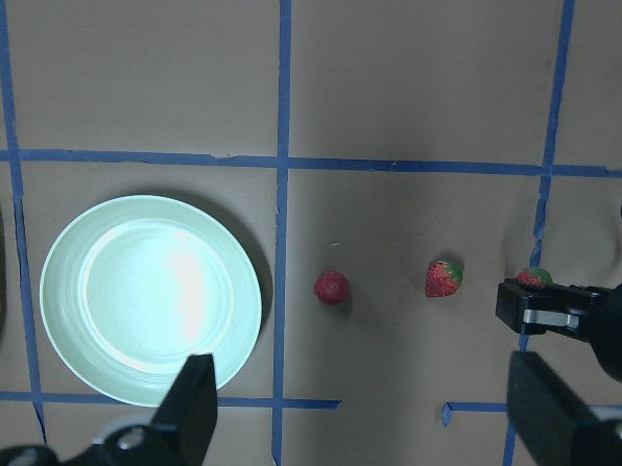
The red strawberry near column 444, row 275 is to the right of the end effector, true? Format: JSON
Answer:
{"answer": true}
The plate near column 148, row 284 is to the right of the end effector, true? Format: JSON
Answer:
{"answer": false}
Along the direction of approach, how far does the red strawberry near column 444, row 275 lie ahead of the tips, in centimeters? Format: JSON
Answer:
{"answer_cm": 27.0}
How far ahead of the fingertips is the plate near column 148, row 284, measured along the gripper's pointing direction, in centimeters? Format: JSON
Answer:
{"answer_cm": 28.2}
